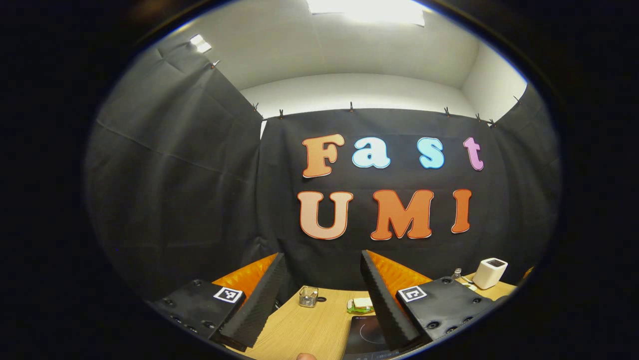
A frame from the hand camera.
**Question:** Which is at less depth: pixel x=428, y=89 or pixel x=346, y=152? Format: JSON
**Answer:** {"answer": "pixel x=346, y=152"}

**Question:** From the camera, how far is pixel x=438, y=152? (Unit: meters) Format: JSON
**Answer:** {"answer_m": 0.79}

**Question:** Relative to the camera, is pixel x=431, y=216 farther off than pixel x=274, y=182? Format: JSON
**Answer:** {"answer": false}

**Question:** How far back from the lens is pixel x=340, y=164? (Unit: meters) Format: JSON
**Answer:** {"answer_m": 0.96}

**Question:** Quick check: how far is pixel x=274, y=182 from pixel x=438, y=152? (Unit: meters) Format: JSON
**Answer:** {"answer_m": 1.11}

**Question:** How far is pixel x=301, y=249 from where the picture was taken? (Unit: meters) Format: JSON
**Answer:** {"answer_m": 0.92}

